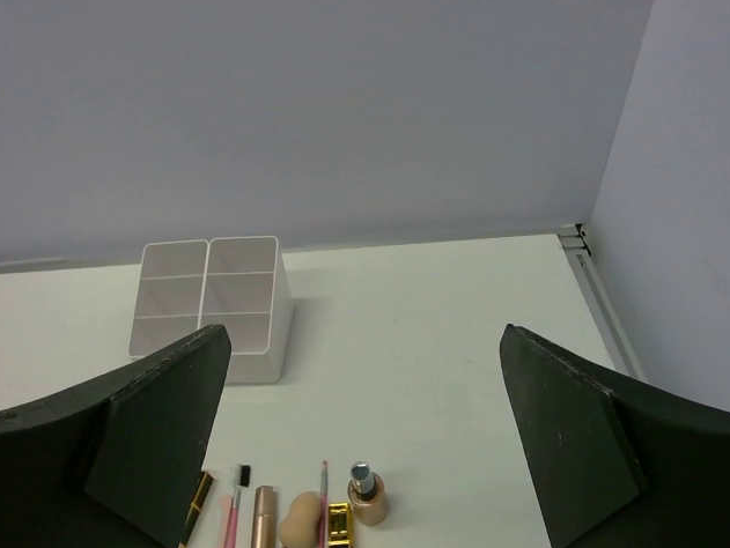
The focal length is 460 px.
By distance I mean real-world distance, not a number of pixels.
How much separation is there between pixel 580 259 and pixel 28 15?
83.9 cm

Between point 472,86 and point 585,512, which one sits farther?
point 472,86

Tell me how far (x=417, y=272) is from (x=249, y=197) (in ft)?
0.989

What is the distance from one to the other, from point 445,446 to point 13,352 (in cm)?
66.6

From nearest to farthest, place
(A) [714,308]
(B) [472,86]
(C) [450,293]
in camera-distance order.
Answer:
(A) [714,308]
(B) [472,86]
(C) [450,293]

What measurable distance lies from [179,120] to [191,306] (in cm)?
26.9

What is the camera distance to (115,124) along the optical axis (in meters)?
0.654

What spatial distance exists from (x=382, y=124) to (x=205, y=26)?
0.851ft

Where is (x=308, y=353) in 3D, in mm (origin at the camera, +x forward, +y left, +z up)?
(634, 79, -110)

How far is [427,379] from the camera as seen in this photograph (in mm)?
584

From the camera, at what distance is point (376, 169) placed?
707mm

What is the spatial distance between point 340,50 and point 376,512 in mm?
538

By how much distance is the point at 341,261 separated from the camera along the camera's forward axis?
757mm

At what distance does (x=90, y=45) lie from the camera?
57.1cm

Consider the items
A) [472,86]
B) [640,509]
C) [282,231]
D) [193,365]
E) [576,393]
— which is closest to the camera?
[640,509]

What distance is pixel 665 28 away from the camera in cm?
51.9

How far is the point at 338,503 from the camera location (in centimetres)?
47.0

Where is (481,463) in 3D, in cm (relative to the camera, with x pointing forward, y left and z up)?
(50.3, -12.9, -20.9)

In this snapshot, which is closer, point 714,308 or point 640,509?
point 640,509

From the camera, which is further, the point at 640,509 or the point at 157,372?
the point at 157,372

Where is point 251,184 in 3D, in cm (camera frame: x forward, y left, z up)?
(73.0, 18.2, 14.4)

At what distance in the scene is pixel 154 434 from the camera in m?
0.098

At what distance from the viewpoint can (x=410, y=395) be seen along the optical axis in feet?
1.872
